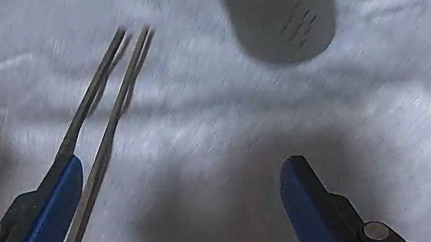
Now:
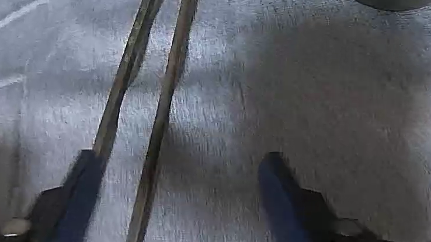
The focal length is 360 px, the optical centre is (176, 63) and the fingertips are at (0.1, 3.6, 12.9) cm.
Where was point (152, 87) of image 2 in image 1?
[103, 118]
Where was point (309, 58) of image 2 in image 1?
[216, 97]
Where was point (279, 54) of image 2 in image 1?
[196, 95]
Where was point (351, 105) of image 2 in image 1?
[241, 128]
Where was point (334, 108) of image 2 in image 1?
[230, 132]
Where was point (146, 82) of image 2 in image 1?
[100, 115]
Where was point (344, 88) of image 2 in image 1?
[238, 117]
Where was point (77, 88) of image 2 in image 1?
[48, 120]
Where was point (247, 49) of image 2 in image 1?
[174, 92]
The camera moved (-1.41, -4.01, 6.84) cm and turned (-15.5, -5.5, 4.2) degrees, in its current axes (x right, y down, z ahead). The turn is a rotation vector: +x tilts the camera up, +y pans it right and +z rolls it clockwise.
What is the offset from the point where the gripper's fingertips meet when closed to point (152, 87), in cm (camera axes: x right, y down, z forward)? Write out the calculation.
Match in image 1: (103, 118)
Lens distortion: small
With the camera's turn undone = (103, 118) rotated by (15.5, 5.5, -4.2) degrees = (139, 24)
Parallax in y = 24 - 87 = -63 px
Pixels from centre = 24 - 63 = -39 px
Depth = (focal length * move down - pixels from centre * move ahead) / parallax = (360 * (-4.01) - (-39) * 6.84) / (-63) = (-1443.6 - (-266.76)) / (-63) = -1176.84 / (-63) = 18.7 cm
Right of the camera = (x - centre x) * depth / focal length = (152 - 176) * 18.7 / 360 = -1.2 cm
Down from the camera = (y - centre y) * depth / focal length = (87 - 63) * 18.7 / 360 = 1.2 cm
From the fingertips = (right, down, depth) - fingertips = (-1.2, 1.2, 18.7) - (0.1, 3.6, 12.9) = (-1.3, -2.4, 5.8) cm
Between the fingers? no
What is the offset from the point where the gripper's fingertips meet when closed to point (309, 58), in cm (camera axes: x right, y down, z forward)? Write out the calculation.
Match in image 1: (216, 97)
Lens distortion: small
With the camera's turn undone = (216, 97) rotated by (15.5, 5.5, -4.2) degrees = (251, -6)
Parallax in y = -6 - 58 = -64 px
Pixels from centre = -6 - 63 = -69 px
Depth = (focal length * move down - pixels from centre * move ahead) / parallax = (360 * (-4.01) - (-69) * 6.84) / (-64) = (-1443.6 - (-471.96)) / (-64) = -971.64 / (-64) = 15.2 cm
Right of the camera: about 5.8 cm
Down from the camera: about -0.2 cm
From the fingertips = (right, down, depth) - fingertips = (5.8, -0.2, 15.2) - (0.1, 3.6, 12.9) = (5.7, -3.8, 2.3) cm
Between the fingers? no
